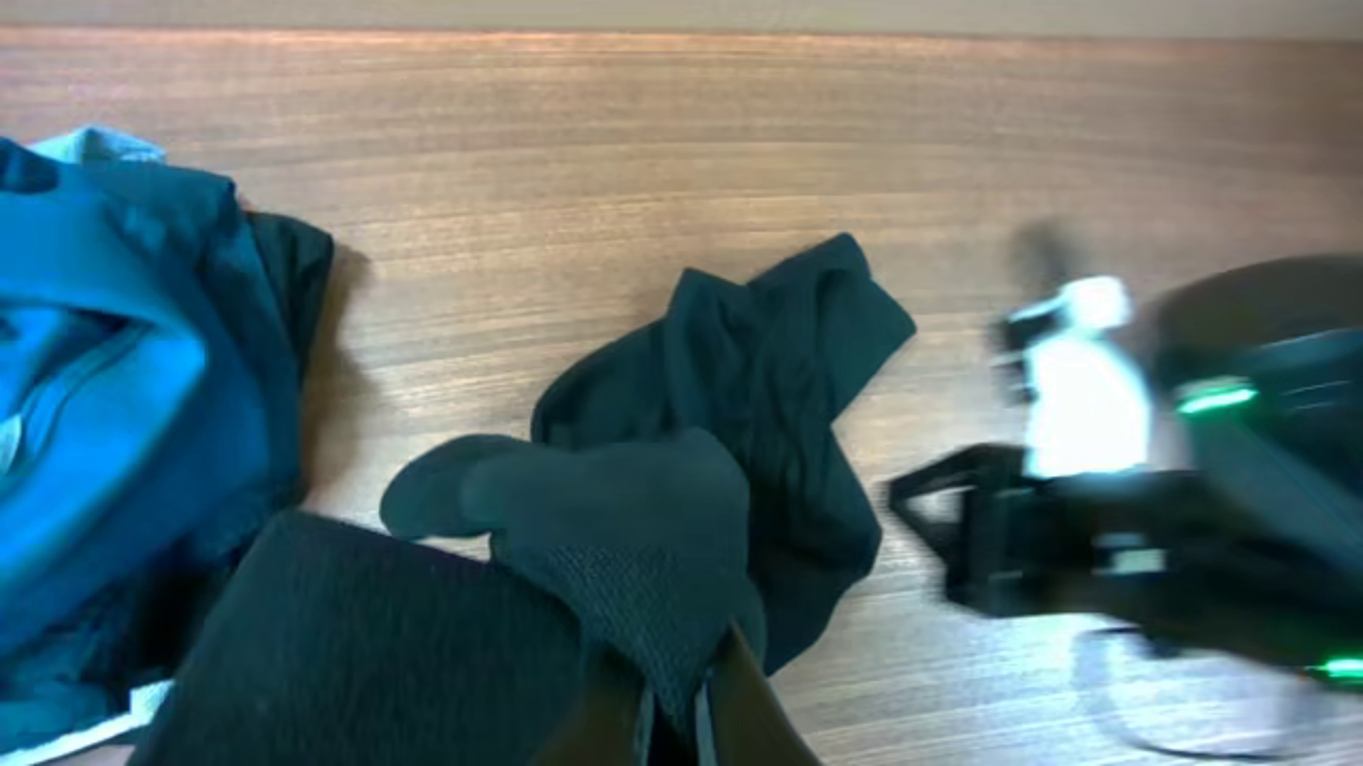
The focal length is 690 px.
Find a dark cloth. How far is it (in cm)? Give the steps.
Location: (750, 364)
Endpoints: (667, 313), (877, 522)
Size in the image = sqrt((877 - 667)^2 + (522 - 313)^2) = 296 px
Physical size: about 17.0 cm
Distance = focal length * physical size / size in the image = 690 * 17.0 / 296 = 39.6 cm
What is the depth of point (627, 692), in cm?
6.6
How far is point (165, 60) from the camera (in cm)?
42.9
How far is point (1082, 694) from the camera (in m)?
0.387
